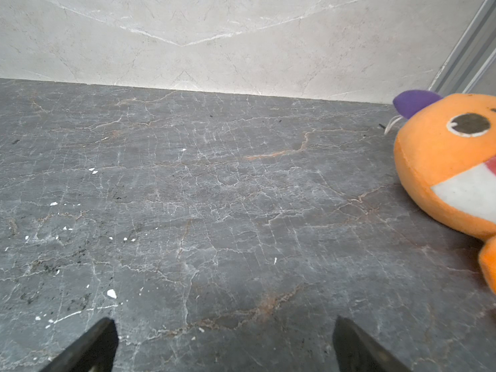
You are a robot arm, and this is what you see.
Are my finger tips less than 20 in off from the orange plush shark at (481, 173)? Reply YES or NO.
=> YES
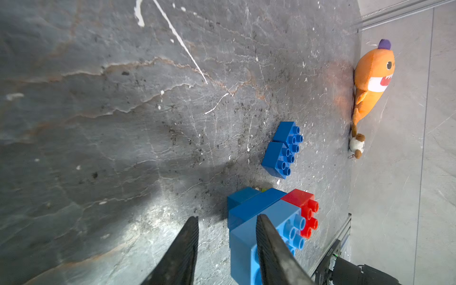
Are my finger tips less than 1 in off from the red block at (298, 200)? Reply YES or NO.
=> NO
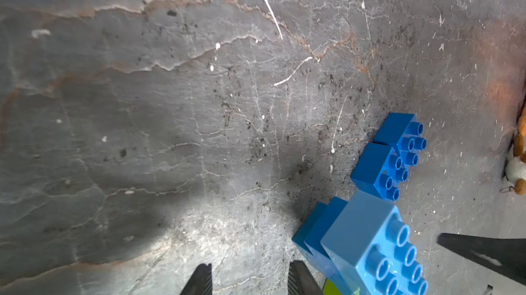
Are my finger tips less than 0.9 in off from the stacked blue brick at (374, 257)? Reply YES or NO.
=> NO
